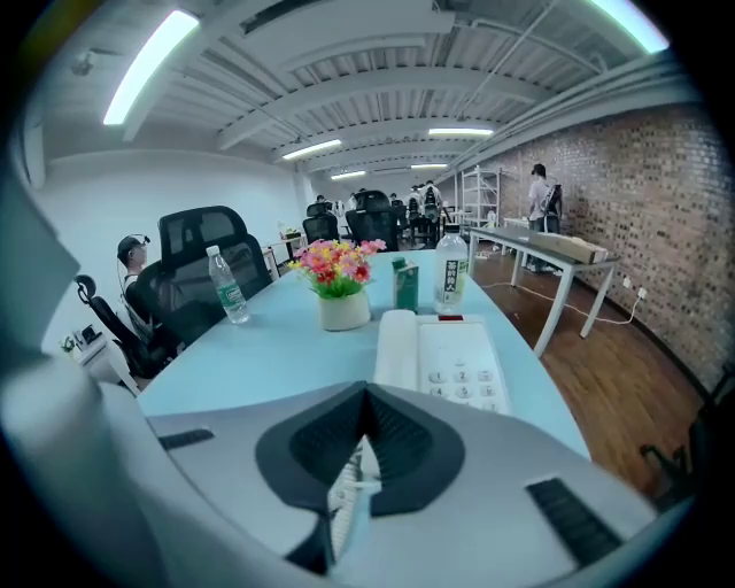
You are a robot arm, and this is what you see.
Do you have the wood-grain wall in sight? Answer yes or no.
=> no
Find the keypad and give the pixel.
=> x=464, y=376
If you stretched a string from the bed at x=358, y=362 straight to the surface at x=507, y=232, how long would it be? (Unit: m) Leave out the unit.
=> not in view
